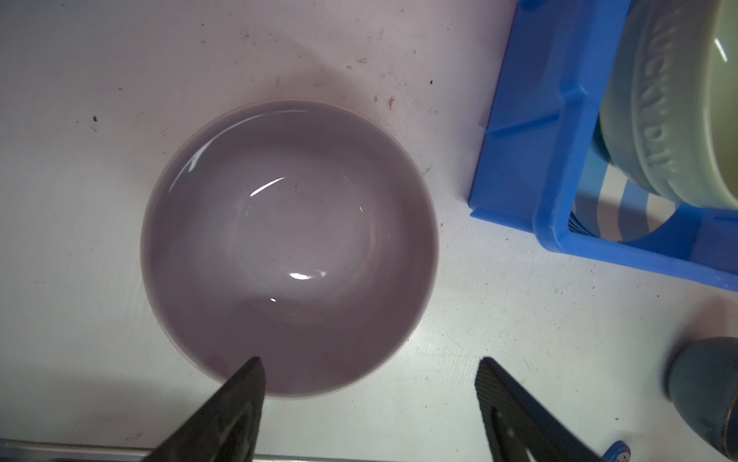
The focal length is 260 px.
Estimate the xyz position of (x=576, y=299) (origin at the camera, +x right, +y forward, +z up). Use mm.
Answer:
(232, 292, -77)

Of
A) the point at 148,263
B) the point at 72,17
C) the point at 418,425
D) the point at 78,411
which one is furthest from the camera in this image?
the point at 418,425

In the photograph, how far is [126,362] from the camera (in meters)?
0.183

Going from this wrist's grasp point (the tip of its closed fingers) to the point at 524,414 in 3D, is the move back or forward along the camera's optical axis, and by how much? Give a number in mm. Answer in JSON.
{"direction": "back", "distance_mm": 27}

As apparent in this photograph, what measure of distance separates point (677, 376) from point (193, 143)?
0.580m

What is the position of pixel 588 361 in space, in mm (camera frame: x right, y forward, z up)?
(263, 313, -153)

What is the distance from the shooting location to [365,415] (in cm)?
24.3

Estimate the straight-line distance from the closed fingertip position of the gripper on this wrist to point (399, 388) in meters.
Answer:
0.183

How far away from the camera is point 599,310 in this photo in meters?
0.305

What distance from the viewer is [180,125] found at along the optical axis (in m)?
0.170

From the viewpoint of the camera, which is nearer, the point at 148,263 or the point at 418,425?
the point at 148,263

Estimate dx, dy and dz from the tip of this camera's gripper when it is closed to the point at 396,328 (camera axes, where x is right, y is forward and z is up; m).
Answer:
(0.017, 0.078, -0.012)

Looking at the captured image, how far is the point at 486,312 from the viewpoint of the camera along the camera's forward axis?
10.29 inches

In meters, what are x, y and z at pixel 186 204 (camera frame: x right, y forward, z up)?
(-0.096, 0.134, 0.011)

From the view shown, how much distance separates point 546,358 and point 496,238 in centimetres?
15.6

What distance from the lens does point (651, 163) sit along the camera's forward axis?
15.6 centimetres

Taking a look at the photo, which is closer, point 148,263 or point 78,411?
point 148,263

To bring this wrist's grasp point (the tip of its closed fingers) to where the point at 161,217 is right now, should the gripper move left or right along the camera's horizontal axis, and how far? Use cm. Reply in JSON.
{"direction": "left", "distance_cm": 9.9}

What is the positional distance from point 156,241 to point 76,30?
0.443 feet

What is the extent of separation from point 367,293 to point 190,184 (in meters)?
0.132

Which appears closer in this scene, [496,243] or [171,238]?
[171,238]

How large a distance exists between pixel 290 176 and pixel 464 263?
17.2 centimetres

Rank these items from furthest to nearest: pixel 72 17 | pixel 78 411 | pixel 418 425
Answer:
1. pixel 418 425
2. pixel 78 411
3. pixel 72 17

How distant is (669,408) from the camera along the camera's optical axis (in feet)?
1.235

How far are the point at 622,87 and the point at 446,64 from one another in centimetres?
11.5

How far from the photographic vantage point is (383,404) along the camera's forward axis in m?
0.246

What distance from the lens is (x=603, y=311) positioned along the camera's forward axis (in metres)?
0.307
